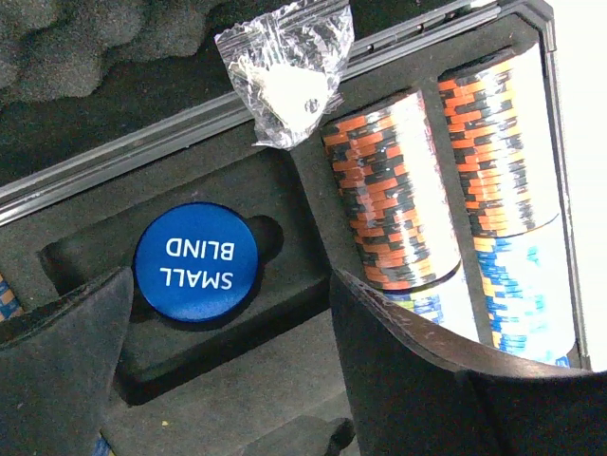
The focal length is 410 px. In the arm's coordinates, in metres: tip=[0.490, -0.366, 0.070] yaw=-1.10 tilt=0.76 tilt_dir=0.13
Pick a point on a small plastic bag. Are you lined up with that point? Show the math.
Small plastic bag: pixel (285, 66)
Going straight down, the gripper lands at: (219, 268)
Error right in the picture ≈ 0.013 m
Error up in the picture ≈ 0.071 m
Picture right, in the arm's axes = (cos(yaw), sin(yaw)) = (cos(-1.10), sin(-1.10)) = (0.454, -0.891)
Picture up, in the arm's axes = (-sin(yaw), cos(yaw)) = (0.891, 0.454)
Move = error right * picture right + error up * picture up = 0.013 * (0.454, -0.891) + 0.071 * (0.891, 0.454) = (0.069, 0.021) m
Goal = tip + move = (0.490, -0.366) + (0.069, 0.021) = (0.559, -0.345) m
Length of the move = sqrt(0.069^2 + 0.021^2) = 0.072 m
Lined up (within 0.02 m)? 0.072 >= 0.02, so no
